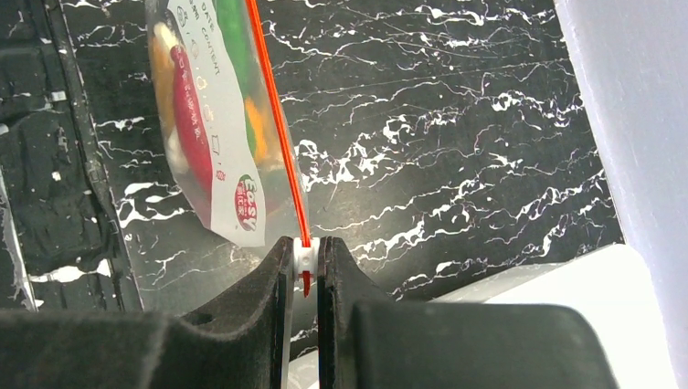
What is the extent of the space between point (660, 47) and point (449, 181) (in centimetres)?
37.0

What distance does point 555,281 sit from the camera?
37.8 cm

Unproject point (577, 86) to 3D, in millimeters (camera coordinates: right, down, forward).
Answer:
(382, -177, 656)

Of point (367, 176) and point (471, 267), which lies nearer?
point (367, 176)

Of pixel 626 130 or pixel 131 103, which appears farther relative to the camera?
pixel 626 130

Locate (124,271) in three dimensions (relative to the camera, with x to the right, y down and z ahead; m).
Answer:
(-0.203, 0.071, 0.357)

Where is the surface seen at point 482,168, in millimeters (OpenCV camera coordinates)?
(189, -35, 548)

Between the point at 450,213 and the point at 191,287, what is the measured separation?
32.4 cm

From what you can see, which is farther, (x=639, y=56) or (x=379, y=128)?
(x=639, y=56)

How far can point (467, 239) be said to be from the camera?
521 millimetres

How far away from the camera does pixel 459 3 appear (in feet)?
1.88

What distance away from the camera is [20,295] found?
0.32 m

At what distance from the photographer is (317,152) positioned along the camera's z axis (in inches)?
17.73

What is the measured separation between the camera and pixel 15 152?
1.098 ft

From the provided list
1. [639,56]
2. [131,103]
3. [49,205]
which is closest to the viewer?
[49,205]

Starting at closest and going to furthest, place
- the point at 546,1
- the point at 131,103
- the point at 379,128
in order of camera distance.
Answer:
the point at 131,103 < the point at 379,128 < the point at 546,1

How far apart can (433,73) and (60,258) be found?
47.2 cm

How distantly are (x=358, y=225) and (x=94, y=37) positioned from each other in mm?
329

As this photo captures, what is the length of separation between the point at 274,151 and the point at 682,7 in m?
0.66

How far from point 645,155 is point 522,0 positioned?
0.31 metres

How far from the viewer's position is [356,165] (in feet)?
1.54

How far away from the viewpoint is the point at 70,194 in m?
0.35

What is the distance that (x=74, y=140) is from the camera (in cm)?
35.5
